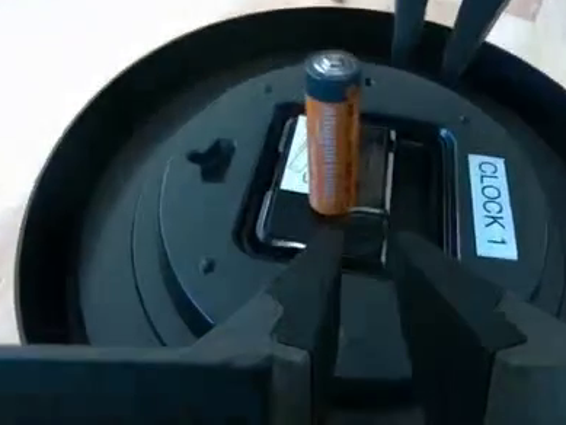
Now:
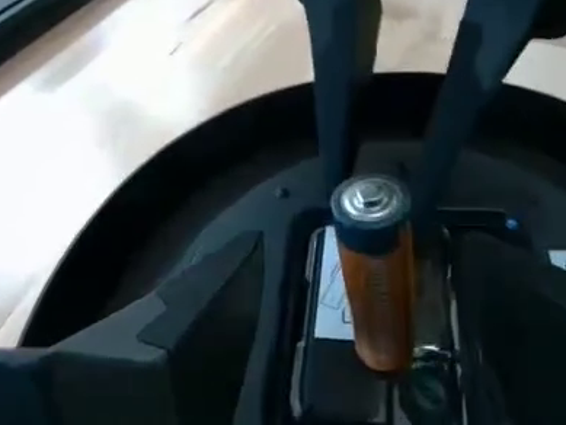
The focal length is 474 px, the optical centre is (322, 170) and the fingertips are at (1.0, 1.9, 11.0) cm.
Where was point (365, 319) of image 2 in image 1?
[316, 163]
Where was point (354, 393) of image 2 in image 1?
[303, 228]
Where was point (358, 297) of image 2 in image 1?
[312, 141]
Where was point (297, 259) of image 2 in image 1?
[274, 136]
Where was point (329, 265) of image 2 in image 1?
[297, 143]
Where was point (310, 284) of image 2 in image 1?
[281, 154]
